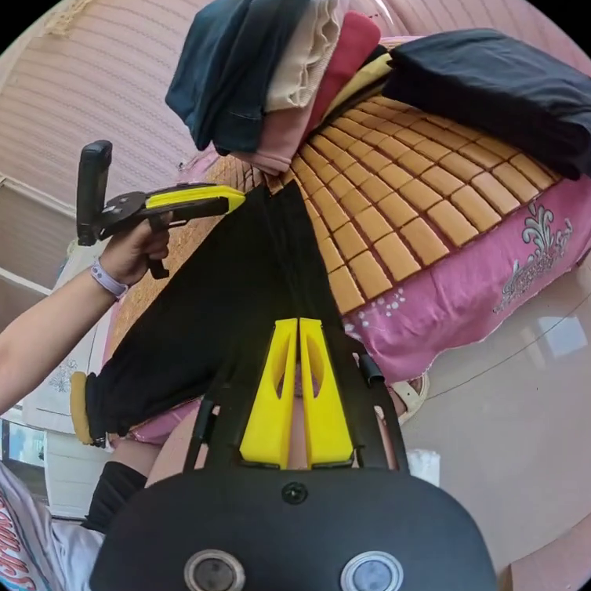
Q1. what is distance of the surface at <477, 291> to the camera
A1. Estimated at 170 mm.

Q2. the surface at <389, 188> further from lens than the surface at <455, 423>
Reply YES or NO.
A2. NO

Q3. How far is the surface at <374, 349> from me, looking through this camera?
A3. Roughly 209 mm from the viewpoint.

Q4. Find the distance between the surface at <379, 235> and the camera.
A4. 204 mm from the camera.

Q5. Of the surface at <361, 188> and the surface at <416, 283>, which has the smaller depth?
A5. The surface at <416, 283> is closest.

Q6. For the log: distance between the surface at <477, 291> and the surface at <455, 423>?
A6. It's about 615 mm.

